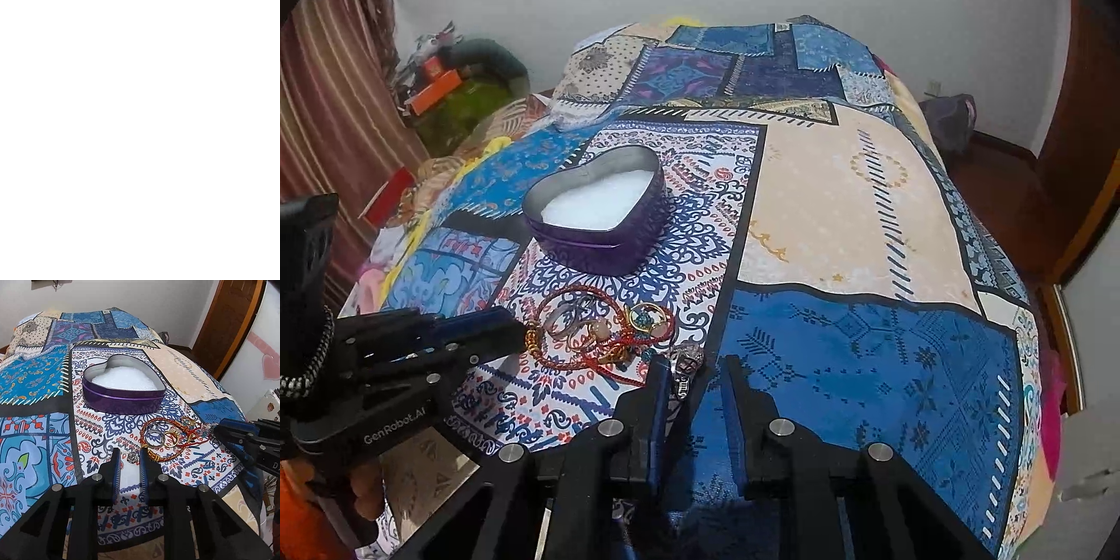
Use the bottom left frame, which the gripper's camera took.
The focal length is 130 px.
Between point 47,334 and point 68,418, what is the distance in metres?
0.502

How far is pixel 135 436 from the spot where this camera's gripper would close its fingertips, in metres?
0.020

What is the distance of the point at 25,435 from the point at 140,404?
0.445ft

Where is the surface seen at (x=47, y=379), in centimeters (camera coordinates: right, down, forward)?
(-15.0, -6.6, 17.1)

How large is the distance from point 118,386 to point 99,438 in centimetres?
6.3

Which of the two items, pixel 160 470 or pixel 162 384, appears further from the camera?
pixel 162 384

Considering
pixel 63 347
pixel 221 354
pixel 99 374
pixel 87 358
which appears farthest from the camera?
pixel 221 354

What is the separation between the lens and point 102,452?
0.124 m

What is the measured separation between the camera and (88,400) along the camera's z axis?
0.145 meters

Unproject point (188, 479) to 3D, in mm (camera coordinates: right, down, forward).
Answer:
(49, 59, 117)

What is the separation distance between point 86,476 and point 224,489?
0.137 metres

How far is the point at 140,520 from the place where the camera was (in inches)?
3.38

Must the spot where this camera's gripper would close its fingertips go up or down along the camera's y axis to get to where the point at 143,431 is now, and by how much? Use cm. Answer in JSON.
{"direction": "up", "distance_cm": 2.1}

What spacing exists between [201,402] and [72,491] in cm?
22.6

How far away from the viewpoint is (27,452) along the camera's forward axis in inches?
3.75

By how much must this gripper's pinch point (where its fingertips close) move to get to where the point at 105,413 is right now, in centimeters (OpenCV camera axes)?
(-3.1, -4.1, 2.1)

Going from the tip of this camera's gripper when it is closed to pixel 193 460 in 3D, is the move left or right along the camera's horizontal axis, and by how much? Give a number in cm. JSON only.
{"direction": "right", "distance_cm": 6.8}

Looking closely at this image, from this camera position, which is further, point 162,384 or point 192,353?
point 192,353

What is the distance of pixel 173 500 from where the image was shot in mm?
59

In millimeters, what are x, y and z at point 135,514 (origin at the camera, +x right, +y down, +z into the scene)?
(-3, 78, 89)

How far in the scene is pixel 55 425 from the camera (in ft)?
0.422

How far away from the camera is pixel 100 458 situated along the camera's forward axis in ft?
0.395

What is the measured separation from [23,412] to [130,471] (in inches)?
5.87

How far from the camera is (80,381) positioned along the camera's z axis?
18.7 centimetres

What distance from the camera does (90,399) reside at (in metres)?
0.141

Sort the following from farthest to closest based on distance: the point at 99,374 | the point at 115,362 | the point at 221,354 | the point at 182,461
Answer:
the point at 221,354 → the point at 115,362 → the point at 99,374 → the point at 182,461

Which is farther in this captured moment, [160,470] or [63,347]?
[63,347]
